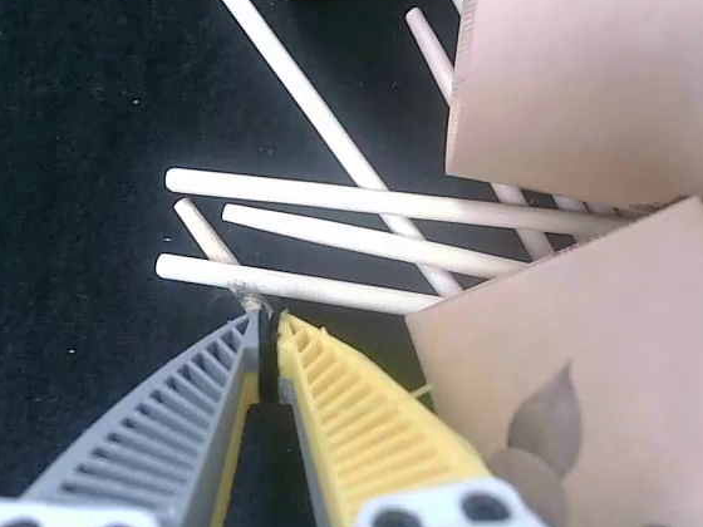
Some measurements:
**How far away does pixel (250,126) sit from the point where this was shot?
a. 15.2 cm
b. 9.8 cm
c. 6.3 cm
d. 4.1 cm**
a. 15.2 cm

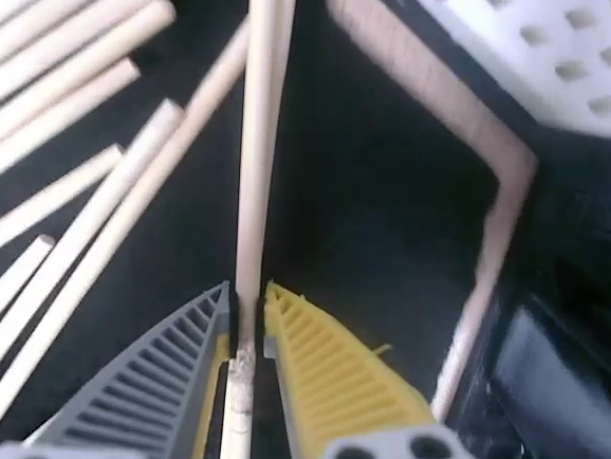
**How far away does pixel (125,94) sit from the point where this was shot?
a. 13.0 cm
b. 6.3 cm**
a. 13.0 cm

